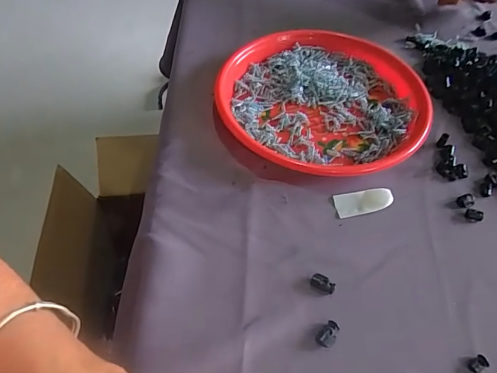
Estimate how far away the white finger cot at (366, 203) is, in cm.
39.7
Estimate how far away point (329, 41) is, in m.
0.456
